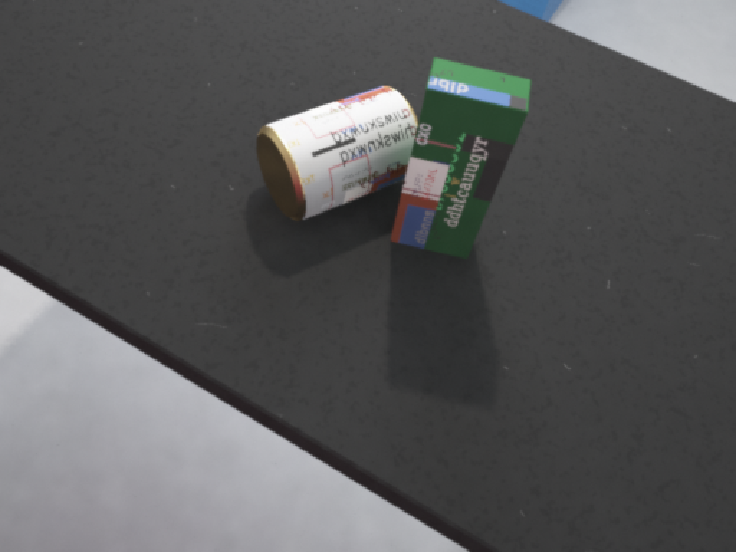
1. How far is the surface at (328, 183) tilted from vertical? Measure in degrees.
23
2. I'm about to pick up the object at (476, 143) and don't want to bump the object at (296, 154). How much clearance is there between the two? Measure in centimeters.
1.0
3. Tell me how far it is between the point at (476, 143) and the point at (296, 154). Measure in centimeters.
12.5
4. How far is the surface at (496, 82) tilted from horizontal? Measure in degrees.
0
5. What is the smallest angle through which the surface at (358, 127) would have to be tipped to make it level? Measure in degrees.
18
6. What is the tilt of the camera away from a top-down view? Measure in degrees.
34
